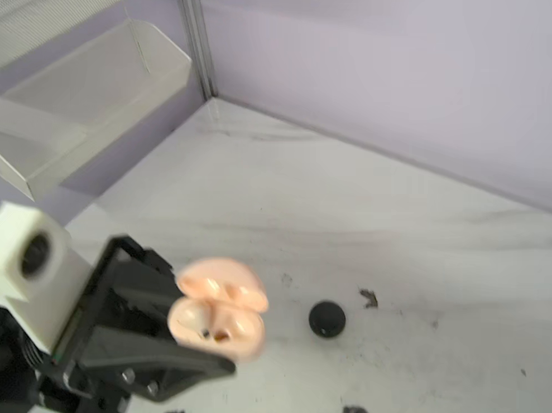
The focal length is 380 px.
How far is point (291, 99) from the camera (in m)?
0.800
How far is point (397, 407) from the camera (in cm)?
44.6
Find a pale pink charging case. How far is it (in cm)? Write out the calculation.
Location: (216, 321)
Endpoints: (183, 298), (260, 316)
Apparent span = sqrt((260 - 183)**2 + (316 - 298)**2) = 79 px
Physical span ~ 4.0 cm
Distance = focal length * physical span / apparent span = 380 * 4.0 / 79 = 19.2 cm
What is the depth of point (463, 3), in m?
0.503
